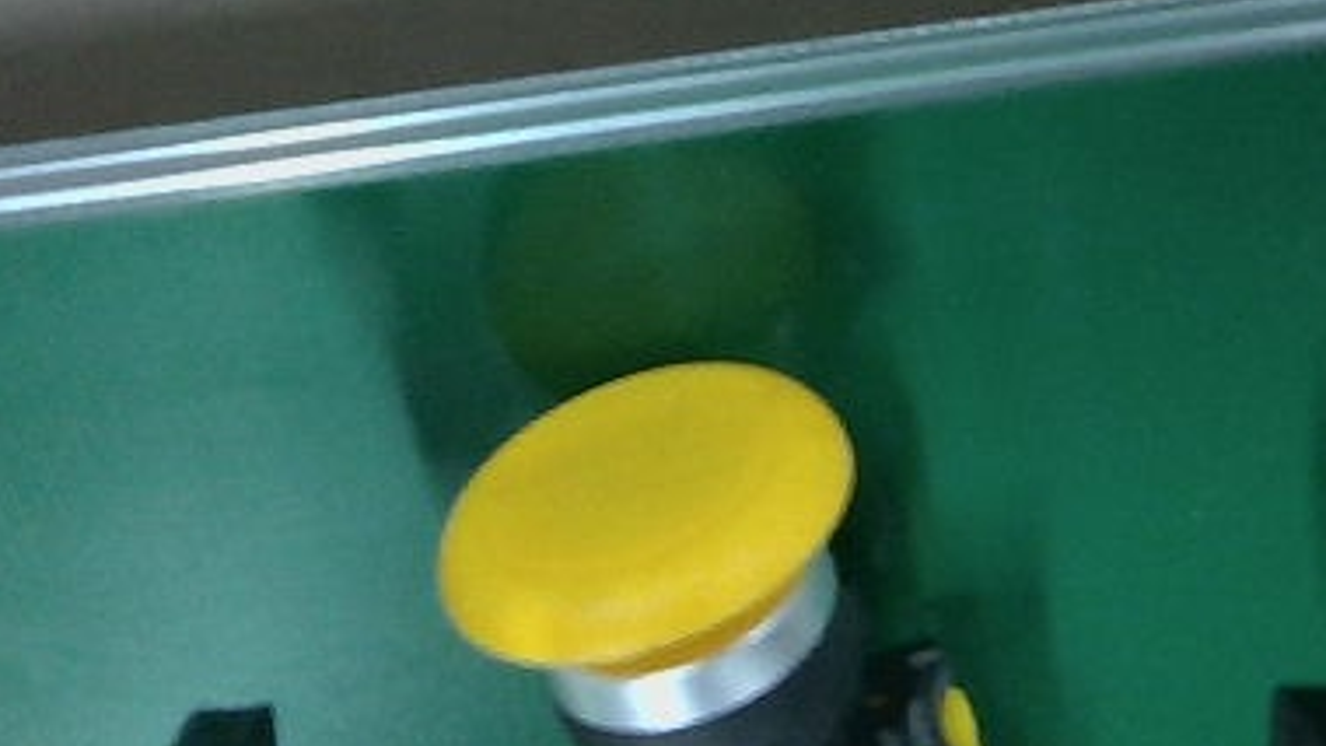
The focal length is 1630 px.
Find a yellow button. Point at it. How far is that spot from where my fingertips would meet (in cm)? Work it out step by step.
Where the fingertips would meet: pixel (763, 733), depth ≈ 16.0 cm
Yellow button: pixel (656, 513), depth ≈ 15.2 cm
Ahead = object depth − fingertip depth = 15.2 − 16.0 = -0.8 cm
Right of the fingertips ≈ -1.1 cm
Down from the fingertips ≈ -2.4 cm
Straight-line distance = √(ahead² + right² + down²) = √((-0.8)² + (-1.1)² + (-2.4)²) = 2.8 cm
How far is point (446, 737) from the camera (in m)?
0.174
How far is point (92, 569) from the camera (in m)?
0.168
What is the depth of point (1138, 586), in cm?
16.7
